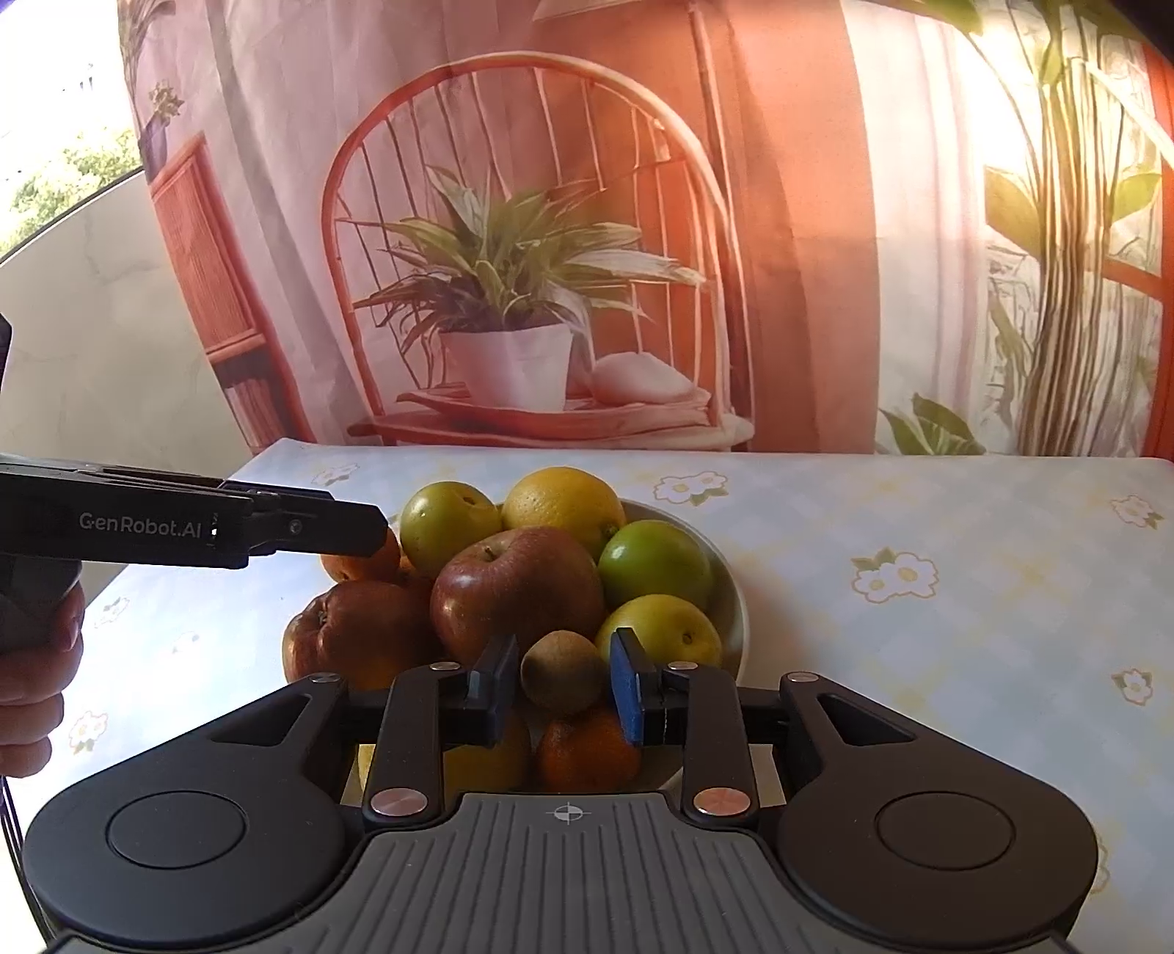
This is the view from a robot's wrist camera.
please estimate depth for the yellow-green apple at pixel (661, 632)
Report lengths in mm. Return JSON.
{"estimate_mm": 172}
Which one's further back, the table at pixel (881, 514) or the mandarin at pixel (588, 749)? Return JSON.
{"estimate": "table"}
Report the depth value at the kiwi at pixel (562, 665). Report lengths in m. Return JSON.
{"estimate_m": 0.141}
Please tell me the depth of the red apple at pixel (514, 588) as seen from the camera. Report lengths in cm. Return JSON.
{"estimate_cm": 18.5}
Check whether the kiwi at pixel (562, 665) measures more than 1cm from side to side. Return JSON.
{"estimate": true}
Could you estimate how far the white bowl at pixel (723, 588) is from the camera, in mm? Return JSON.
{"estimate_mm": 209}
